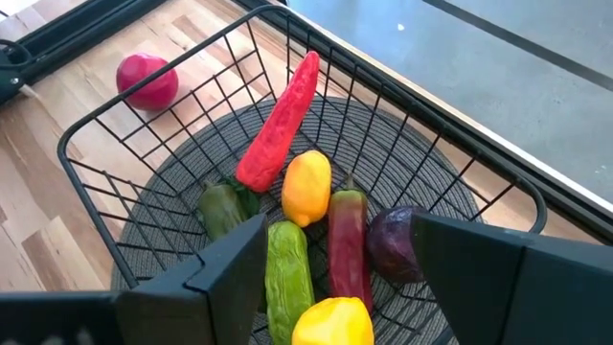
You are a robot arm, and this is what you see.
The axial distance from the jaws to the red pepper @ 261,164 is 18.9 cm.
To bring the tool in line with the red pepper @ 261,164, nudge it left.
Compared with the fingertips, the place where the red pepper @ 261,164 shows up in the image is higher.
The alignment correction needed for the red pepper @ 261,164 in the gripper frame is 6.1 cm to the left and 4.2 cm down.
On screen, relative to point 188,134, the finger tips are lower.
